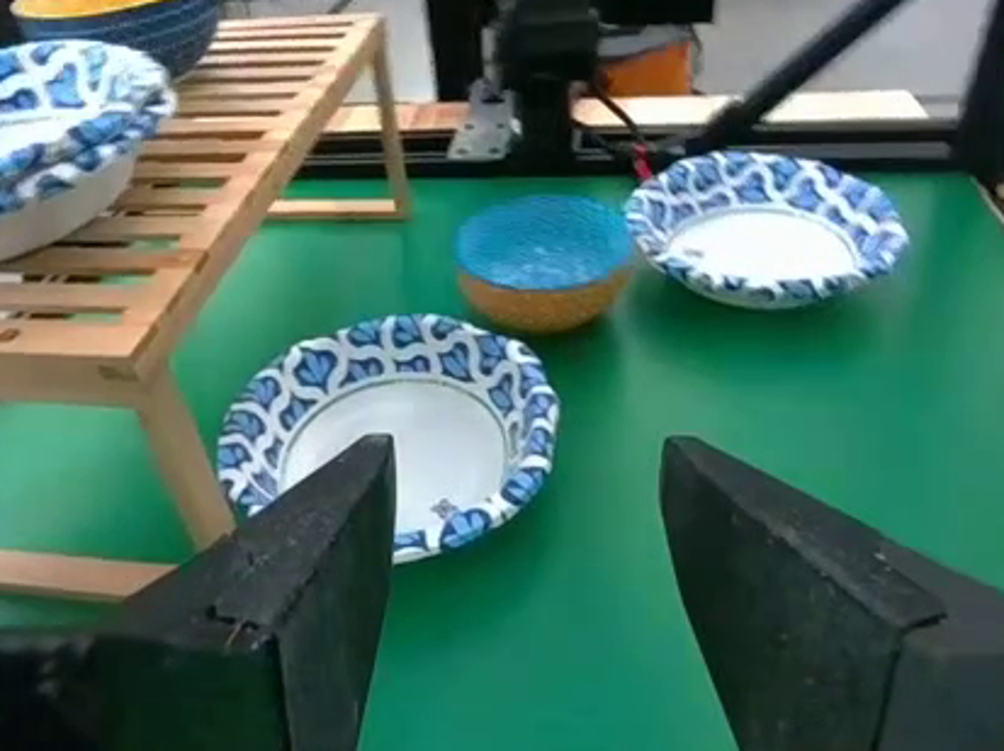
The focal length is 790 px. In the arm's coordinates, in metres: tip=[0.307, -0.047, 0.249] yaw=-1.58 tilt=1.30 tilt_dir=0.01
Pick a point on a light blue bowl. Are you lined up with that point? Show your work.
Light blue bowl: pixel (543, 253)
Going straight down, the gripper lands: below the image
Error right in the image ~ 0.034 m
Error up in the image ~ 0.398 m
Image right, in the arm's axes = (cos(yaw), sin(yaw)) = (cos(-1.58), sin(-1.58)) = (-0.009, -1.000)
Image up, in the arm's axes = (-sin(yaw), cos(yaw)) = (1.000, -0.009)
Move = error right * image right + error up * image up = 0.034 * (-0.009, -1.000) + 0.398 * (1.000, -0.009) = (0.398, -0.038) m
Target = tip + move = (0.307, -0.047) + (0.398, -0.038) = (0.705, -0.085) m
Distance to move = sqrt(0.398**2 + (-0.038)**2) = 0.400 m
Lined up (within 0.02 m)? 0.400 >= 0.02, so no
